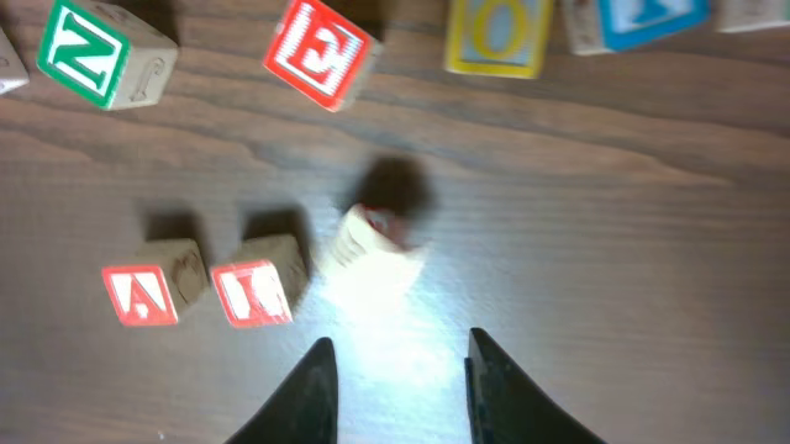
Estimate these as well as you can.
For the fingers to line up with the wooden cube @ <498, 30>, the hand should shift 3.5 centimeters to the right.
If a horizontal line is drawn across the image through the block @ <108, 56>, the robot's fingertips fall below it.
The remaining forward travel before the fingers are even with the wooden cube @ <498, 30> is 7.2 centimeters.
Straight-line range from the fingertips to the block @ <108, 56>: 14.8 centimeters.
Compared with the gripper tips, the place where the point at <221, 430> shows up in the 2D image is lower.
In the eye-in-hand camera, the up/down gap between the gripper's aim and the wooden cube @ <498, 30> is 7.4 centimeters up.
